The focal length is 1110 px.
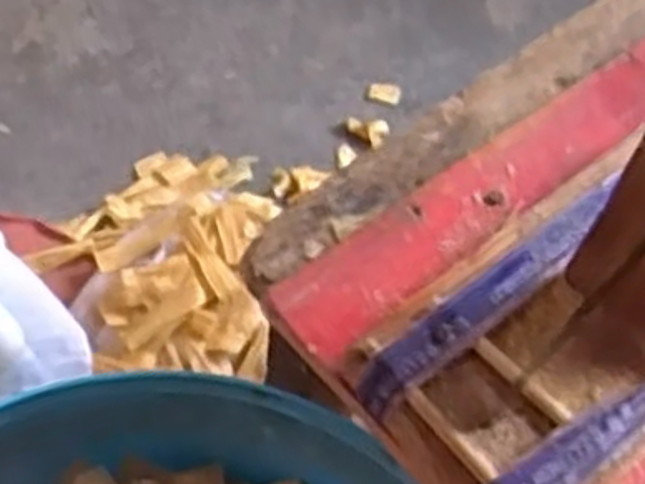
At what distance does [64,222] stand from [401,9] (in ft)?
1.287

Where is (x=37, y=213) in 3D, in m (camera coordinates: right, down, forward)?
(-0.237, -0.023, 0.913)

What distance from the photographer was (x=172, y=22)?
1.041 m

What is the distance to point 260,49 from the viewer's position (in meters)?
1.020

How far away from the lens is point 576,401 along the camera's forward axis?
35.8 centimetres

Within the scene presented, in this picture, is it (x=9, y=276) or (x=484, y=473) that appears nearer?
(x=484, y=473)

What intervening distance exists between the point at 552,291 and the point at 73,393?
200 millimetres

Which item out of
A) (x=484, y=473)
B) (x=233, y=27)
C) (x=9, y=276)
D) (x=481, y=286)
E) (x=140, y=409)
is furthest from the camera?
(x=233, y=27)

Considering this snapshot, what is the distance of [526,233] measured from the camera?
1.288 feet

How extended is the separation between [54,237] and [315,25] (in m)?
0.340

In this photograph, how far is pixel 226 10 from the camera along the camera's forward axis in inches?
41.53

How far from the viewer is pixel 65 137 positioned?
3.137ft

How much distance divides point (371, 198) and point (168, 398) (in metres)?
0.124

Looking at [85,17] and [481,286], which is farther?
[85,17]

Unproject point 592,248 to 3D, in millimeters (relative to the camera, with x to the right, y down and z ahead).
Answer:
(88, 2, 363)

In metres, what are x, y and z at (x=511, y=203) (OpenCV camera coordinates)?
(0.071, -0.014, 0.424)

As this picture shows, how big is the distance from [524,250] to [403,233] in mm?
48

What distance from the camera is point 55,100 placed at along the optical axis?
38.37 inches

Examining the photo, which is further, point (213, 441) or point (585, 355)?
point (213, 441)

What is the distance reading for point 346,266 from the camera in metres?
0.402

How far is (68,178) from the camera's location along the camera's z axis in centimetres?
93.6

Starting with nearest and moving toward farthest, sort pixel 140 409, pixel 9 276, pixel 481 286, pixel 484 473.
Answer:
pixel 484 473
pixel 481 286
pixel 140 409
pixel 9 276

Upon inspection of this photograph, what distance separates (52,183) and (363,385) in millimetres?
625
